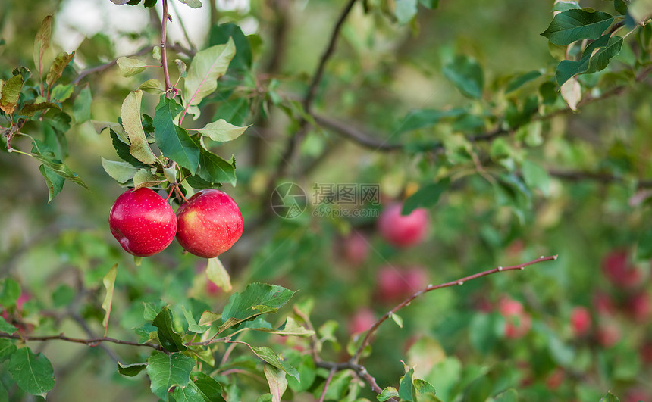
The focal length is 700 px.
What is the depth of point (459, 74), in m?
1.07
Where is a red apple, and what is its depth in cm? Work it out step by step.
Location: (142, 222)
Edges: (120, 195), (164, 247)
Apparent size = sqrt((164 - 120)^2 + (247 - 195)^2) = 68 px
Physical size: about 6.9 cm
Distance = focal length * physical size / apparent size = 700 * 6.9 / 68 = 71.0 cm
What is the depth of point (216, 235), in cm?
72.4
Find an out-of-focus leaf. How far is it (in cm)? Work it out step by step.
Location: (577, 26)
Edges: (541, 34), (613, 17)
Apparent size = sqrt((613 - 541)^2 + (34 - 17)^2) = 74 px
Physical size: about 7.8 cm
Distance = focal length * physical size / apparent size = 700 * 7.8 / 74 = 73.8 cm
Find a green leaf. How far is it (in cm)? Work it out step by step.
Location: (174, 136)
Edges: (161, 95), (192, 174)
Apparent size = sqrt((192 - 161)^2 + (174 - 95)^2) = 85 px
Physical size: about 8.2 cm
Distance = focal length * physical size / apparent size = 700 * 8.2 / 85 = 67.5 cm
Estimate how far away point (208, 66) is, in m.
0.75
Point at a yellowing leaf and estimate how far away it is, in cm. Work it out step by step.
Location: (136, 128)
Edges: (129, 92), (144, 163)
Apparent size = sqrt((144 - 129)^2 + (163 - 92)^2) = 73 px
Physical size: about 7.0 cm
Distance = focal length * physical size / apparent size = 700 * 7.0 / 73 = 67.1 cm
